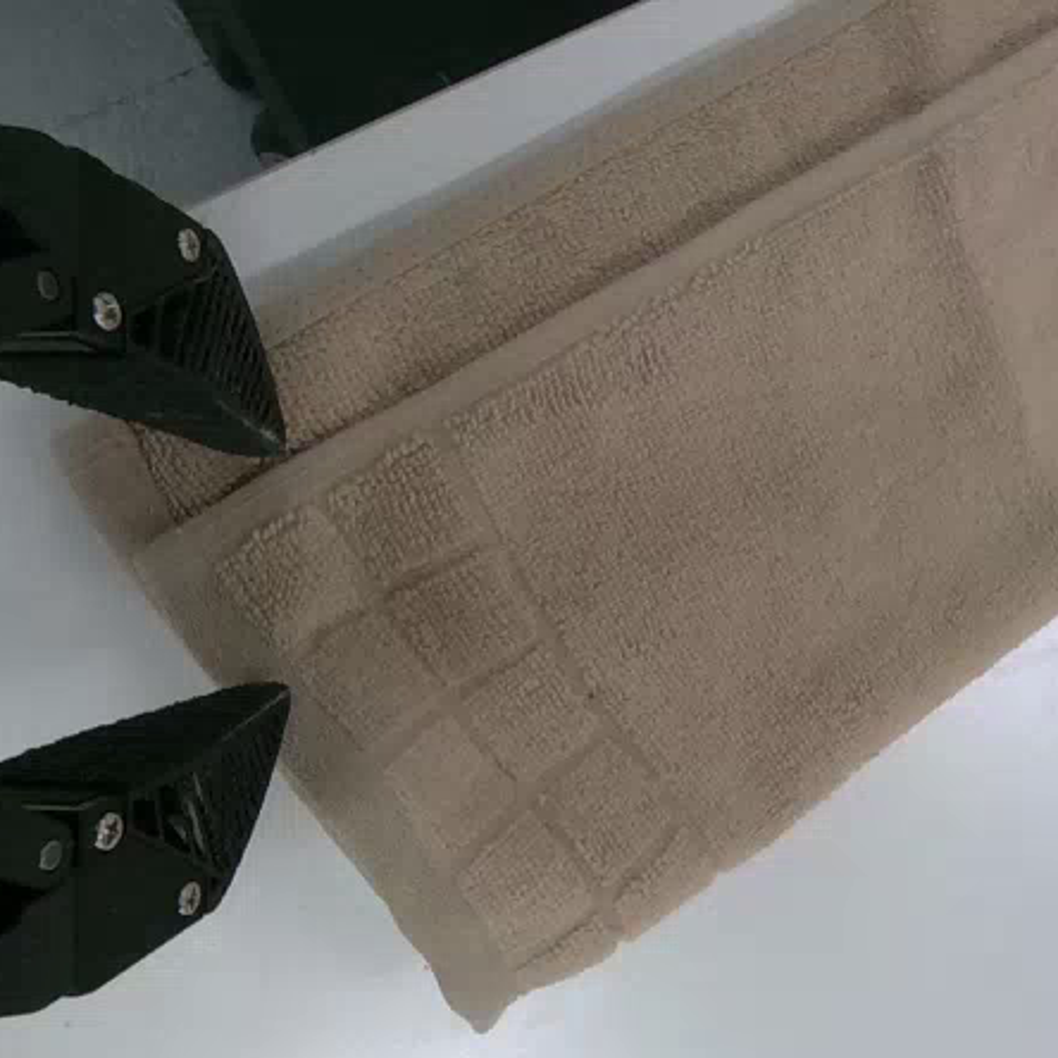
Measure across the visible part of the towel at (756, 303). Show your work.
Actual size ~ 17.6 cm
Edge pixels: (633, 108), (985, 666)
Apparent size = sqrt((985 - 633)**2 + (666 - 108)**2) = 660 px
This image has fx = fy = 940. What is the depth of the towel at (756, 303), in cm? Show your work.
Distance from the camera = focal length * actual size / apparent size = 940 * 17.6 / 660 = 25.1 cm
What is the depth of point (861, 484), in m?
0.246
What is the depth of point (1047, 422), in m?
0.263
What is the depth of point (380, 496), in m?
0.202
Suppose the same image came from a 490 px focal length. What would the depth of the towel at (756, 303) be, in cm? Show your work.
Distance from the camera = focal length * actual size / apparent size = 490 * 17.6 / 660 = 13.1 cm
